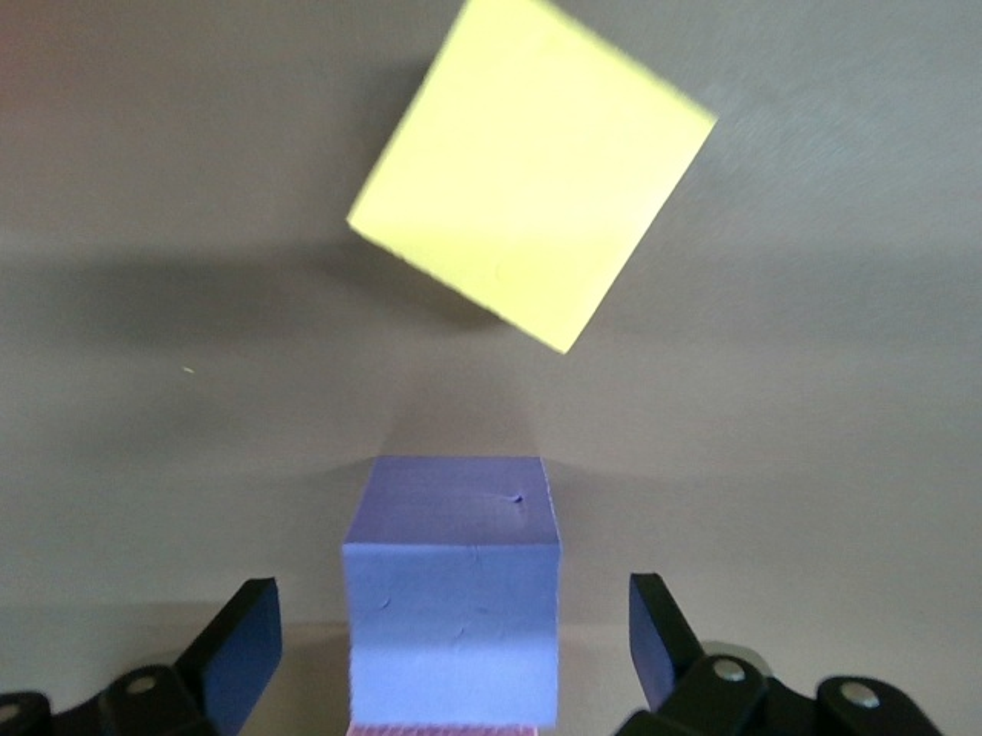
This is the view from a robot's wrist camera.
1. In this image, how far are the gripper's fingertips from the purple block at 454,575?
5 mm
